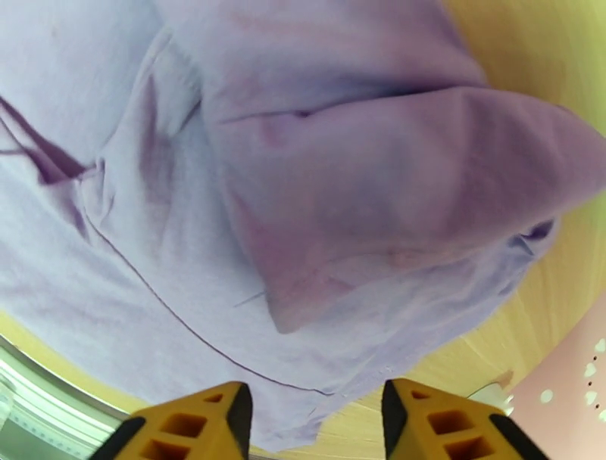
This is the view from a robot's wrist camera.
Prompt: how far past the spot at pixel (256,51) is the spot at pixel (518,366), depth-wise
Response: 21.9 cm

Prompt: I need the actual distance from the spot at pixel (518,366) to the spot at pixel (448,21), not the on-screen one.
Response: 37.6 cm

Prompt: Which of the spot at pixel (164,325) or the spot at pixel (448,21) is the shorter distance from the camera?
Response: The spot at pixel (448,21)

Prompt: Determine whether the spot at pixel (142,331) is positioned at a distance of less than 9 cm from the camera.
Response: No

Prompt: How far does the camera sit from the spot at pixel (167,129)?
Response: 9.1 cm

